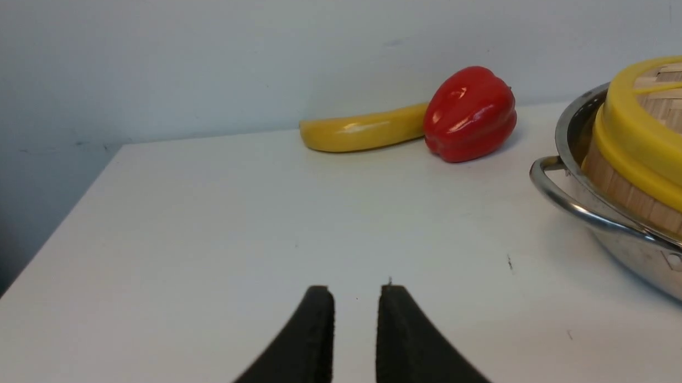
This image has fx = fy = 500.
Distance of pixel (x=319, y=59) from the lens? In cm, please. Around 55.2 centimetres.
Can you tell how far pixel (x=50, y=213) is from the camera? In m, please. Roughly 0.679 metres.
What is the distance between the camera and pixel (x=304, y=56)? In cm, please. Depth: 55.1 centimetres.
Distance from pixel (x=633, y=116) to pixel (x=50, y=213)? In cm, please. Around 68.5 centimetres.
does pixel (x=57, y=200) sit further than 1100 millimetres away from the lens No
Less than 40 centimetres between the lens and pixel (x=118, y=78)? No
